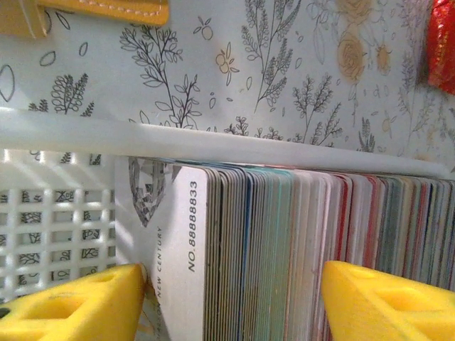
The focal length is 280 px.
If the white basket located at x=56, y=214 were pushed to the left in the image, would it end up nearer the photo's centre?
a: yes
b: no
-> b: no
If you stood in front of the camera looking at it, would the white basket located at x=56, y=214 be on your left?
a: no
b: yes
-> a: no
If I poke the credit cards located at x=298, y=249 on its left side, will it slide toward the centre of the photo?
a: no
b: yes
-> a: no
